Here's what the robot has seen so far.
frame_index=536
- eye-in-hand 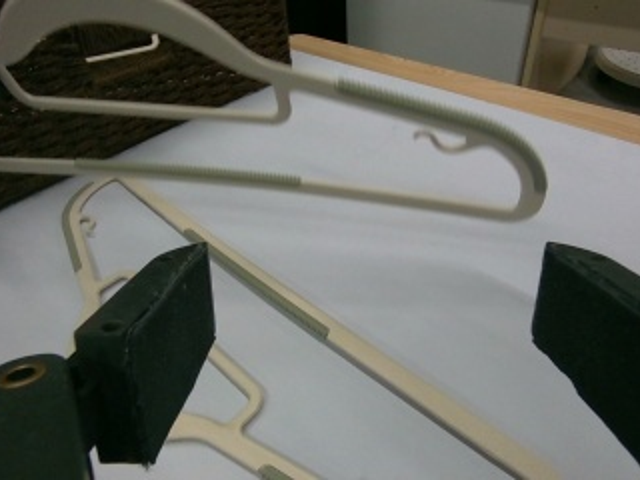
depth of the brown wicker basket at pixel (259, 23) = 472 mm.
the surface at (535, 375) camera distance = 222 mm.
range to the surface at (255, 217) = 344 mm.
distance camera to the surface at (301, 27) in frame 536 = 1419 mm.
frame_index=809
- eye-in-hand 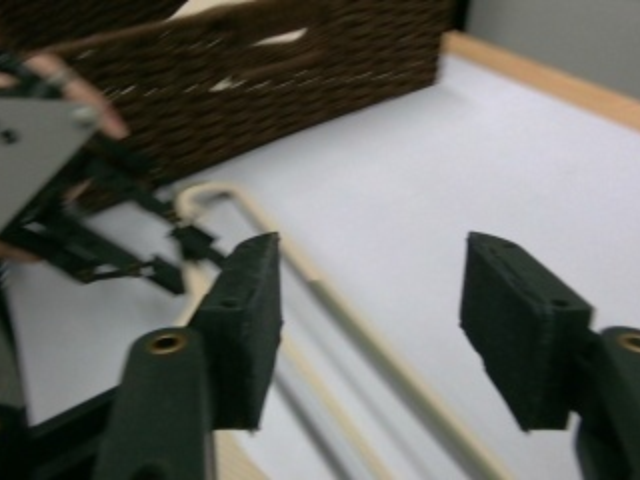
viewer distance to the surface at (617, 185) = 329 mm.
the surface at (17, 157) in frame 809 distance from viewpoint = 179 mm.
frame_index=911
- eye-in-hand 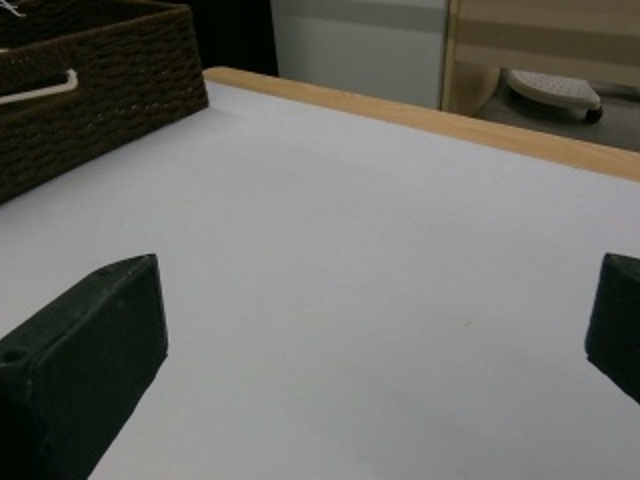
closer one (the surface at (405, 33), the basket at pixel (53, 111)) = The basket at pixel (53, 111).
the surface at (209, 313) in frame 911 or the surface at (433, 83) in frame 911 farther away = The surface at (433, 83) in frame 911.
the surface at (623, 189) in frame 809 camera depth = 325 mm.
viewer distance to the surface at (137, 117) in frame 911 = 499 mm.
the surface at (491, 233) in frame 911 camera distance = 332 mm.
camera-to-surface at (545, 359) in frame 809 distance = 72 mm.
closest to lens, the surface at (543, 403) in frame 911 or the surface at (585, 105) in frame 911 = The surface at (543, 403) in frame 911.
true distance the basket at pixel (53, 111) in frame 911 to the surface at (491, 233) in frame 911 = 421 mm.
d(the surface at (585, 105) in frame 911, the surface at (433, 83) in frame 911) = 627 mm.
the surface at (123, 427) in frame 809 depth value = 53 mm.
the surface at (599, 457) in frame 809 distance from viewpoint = 65 mm.
